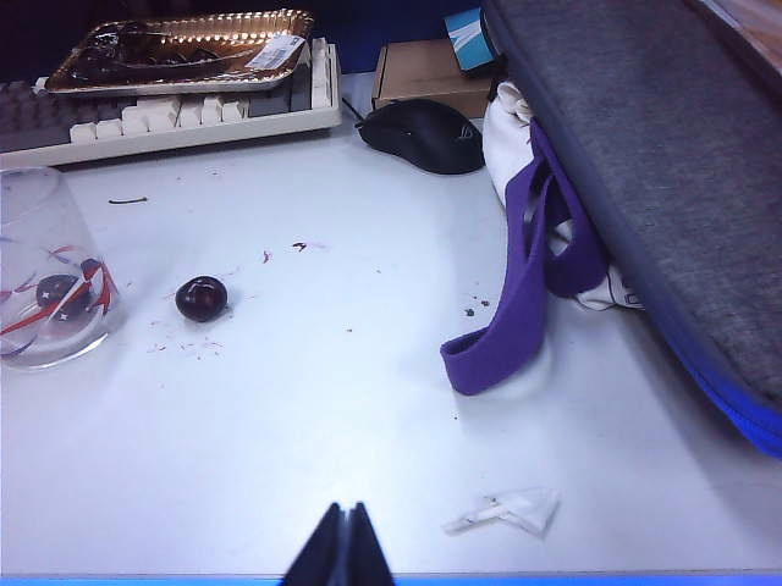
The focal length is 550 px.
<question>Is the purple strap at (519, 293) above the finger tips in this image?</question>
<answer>Yes.</answer>
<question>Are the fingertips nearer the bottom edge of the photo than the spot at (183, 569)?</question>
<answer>No.</answer>
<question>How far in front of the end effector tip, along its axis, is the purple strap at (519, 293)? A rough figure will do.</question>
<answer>6 inches.</answer>
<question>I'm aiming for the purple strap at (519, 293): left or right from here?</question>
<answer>Right.</answer>
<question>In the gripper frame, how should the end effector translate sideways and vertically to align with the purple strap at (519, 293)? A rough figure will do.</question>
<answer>2 inches to the right / 2 inches down.</answer>
